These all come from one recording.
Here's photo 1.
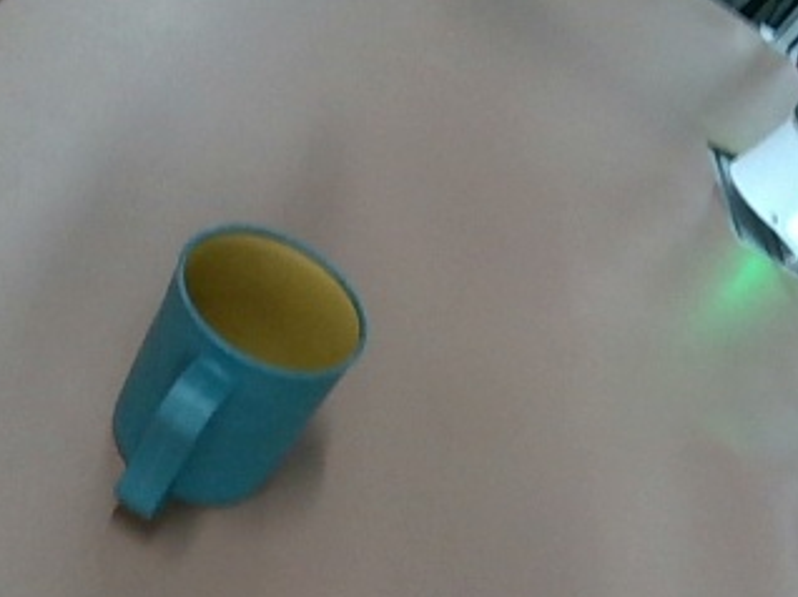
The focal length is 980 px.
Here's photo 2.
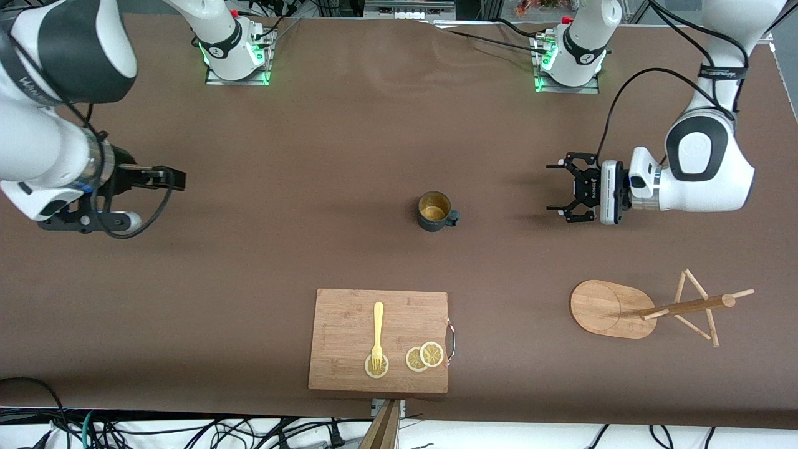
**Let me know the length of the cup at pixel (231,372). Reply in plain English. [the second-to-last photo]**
About 4.7 in, I think.

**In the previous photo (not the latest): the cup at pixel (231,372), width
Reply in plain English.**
Approximately 2.9 in.

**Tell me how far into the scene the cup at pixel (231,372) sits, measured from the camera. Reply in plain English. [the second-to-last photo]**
14.1 in.

